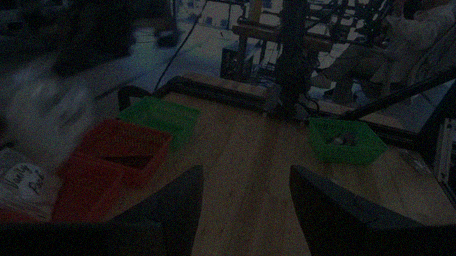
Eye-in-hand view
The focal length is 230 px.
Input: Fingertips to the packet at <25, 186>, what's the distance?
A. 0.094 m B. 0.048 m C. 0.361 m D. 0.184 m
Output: C
